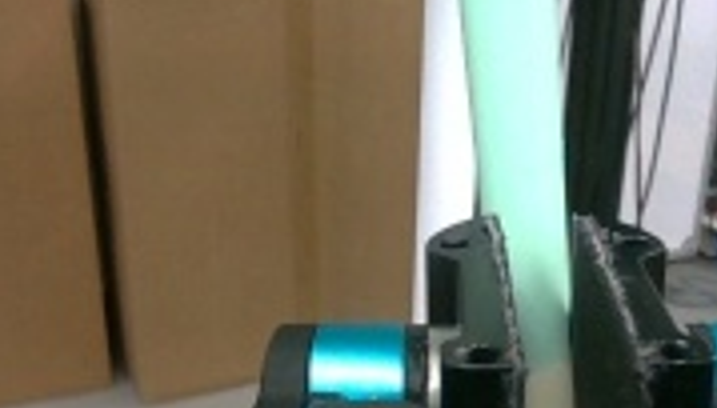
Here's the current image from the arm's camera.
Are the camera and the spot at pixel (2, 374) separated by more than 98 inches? No.
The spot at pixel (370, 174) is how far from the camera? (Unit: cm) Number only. 197.9
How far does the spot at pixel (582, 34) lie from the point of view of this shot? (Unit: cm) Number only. 130.9
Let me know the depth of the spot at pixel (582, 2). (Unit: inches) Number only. 51.2
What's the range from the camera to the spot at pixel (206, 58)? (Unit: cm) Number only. 177.4
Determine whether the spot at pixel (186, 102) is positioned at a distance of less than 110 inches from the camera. Yes.
